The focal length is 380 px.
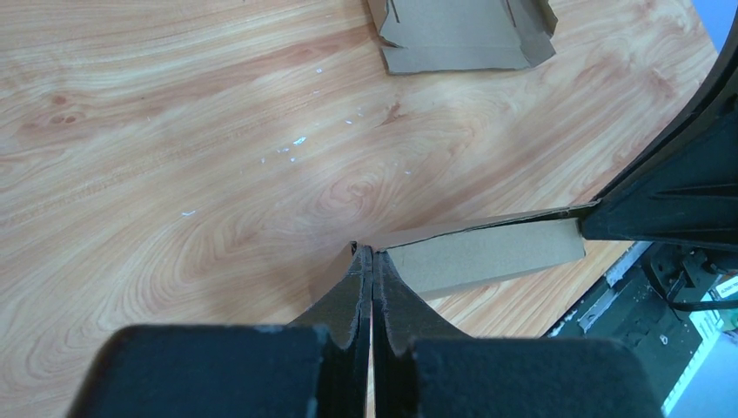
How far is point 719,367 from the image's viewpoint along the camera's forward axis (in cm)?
36.2

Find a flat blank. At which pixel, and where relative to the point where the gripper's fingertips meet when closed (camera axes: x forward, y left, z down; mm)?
(461, 30), offset (161, -73, -168)

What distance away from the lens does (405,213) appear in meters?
0.262

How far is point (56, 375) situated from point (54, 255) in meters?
0.056

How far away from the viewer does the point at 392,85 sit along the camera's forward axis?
278 millimetres

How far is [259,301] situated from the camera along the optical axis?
0.214 m

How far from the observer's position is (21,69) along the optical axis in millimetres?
189

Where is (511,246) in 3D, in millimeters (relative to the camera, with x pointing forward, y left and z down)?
(180, -65, 16)

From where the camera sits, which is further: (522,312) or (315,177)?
(522,312)

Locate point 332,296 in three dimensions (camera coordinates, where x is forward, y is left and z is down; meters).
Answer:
(0.097, 0.011, 0.022)

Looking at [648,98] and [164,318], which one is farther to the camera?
[648,98]

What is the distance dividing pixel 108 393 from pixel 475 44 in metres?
0.340

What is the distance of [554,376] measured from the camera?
31 millimetres

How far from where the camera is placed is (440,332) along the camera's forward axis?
77 mm

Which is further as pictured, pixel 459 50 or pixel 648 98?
pixel 648 98

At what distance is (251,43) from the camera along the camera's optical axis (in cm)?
24.0

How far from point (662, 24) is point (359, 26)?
1.359 ft

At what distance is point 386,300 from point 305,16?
0.767ft
